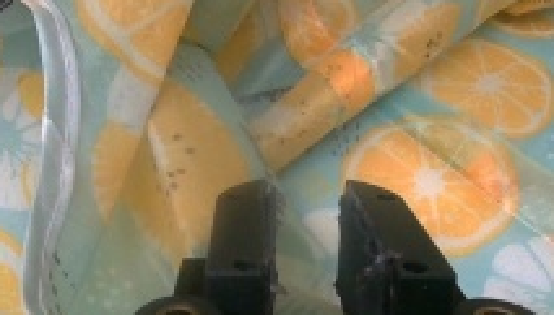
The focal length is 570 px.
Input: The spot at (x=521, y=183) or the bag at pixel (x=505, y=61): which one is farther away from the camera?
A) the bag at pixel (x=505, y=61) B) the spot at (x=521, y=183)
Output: A
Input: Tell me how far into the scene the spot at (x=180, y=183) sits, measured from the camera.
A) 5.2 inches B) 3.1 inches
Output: A
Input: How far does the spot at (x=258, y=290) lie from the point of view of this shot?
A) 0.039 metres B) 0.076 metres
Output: B
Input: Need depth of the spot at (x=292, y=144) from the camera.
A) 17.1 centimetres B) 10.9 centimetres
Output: A
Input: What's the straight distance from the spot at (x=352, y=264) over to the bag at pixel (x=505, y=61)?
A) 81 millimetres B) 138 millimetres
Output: B
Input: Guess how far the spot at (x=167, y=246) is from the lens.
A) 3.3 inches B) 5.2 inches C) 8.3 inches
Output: B
